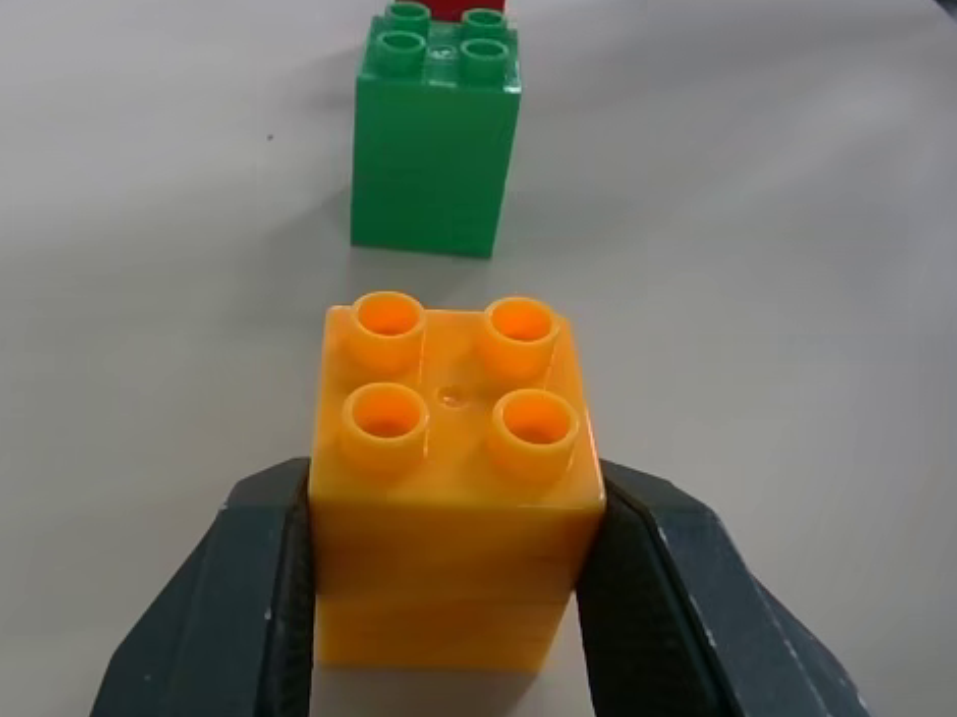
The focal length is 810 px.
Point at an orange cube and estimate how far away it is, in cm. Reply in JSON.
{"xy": [446, 475], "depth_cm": 8.5}
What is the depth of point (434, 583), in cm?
9.5
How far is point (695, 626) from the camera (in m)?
0.065
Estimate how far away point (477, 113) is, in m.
0.153
